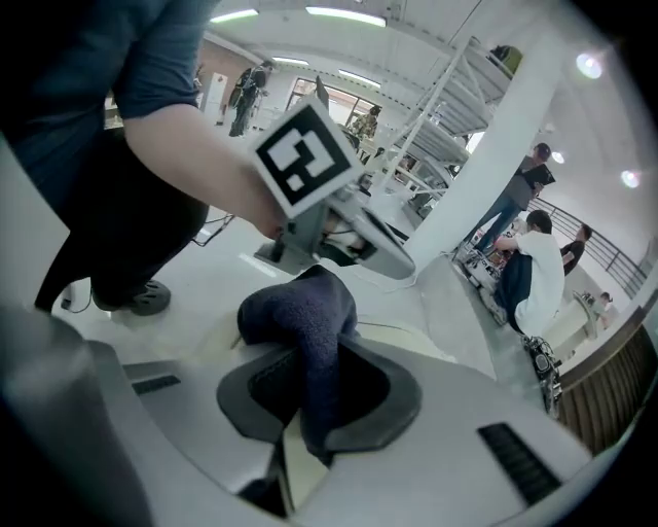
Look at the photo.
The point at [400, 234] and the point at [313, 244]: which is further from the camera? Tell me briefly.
The point at [400, 234], I'd say.
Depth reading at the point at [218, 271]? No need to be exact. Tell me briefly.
Looks like 22 inches.
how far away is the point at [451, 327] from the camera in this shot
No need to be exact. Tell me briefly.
The depth is 26 inches.
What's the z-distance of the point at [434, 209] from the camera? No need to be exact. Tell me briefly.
The camera is 41 inches from the point at [434, 209].
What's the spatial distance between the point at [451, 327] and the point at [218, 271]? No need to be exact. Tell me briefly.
That's roughly 45 inches.
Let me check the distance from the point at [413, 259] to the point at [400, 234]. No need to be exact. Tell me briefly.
approx 12 inches
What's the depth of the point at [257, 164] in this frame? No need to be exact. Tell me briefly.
Roughly 4 inches from the viewpoint.
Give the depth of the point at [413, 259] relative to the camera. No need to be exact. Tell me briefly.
The point at [413, 259] sits about 46 inches away.
